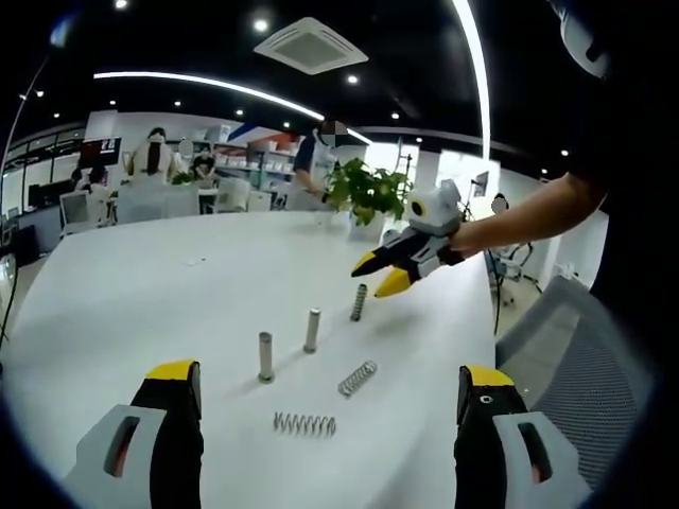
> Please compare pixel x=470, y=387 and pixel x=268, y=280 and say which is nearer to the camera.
Pixel x=470, y=387
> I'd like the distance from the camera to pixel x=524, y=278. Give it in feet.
Roughly 12.8ft
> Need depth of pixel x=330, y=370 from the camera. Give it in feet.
Roughly 0.7ft
